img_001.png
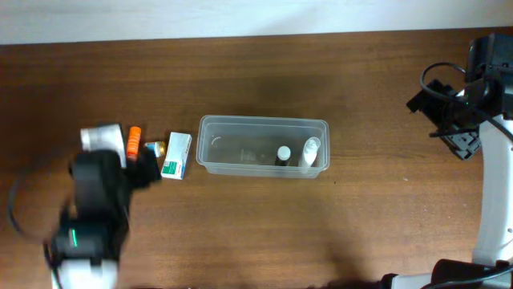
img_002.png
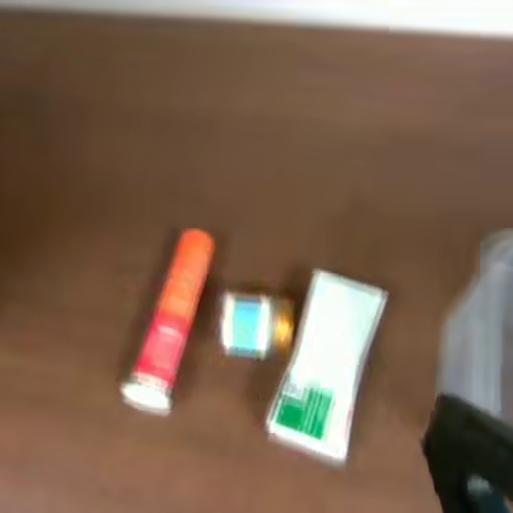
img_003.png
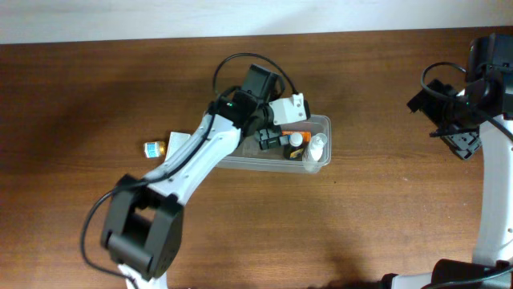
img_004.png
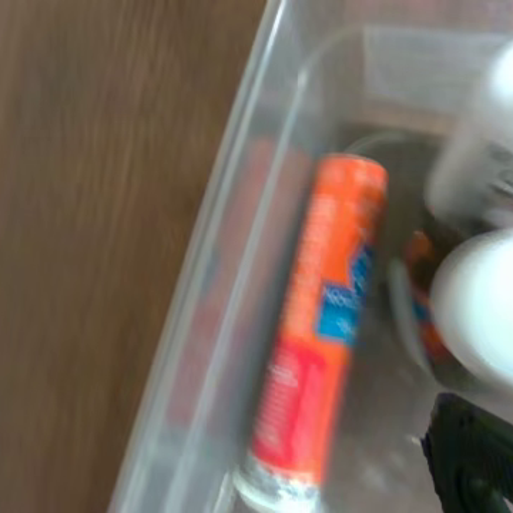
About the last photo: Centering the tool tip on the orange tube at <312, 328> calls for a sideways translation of 41 mm to the right.
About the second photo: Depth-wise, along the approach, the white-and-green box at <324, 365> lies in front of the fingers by 180 mm.
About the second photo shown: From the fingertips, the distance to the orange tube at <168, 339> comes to 243 mm.
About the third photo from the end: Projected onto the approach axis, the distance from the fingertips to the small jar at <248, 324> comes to 201 mm.
